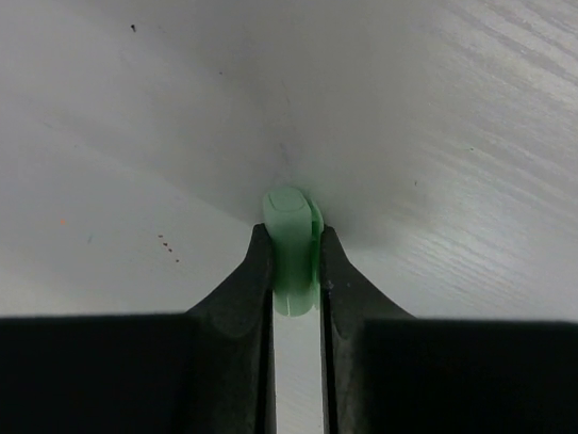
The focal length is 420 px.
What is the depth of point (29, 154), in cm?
16.1
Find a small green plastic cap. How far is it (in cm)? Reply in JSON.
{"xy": [294, 225], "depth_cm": 12.8}
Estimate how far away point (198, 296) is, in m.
0.174
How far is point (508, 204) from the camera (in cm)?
13.5
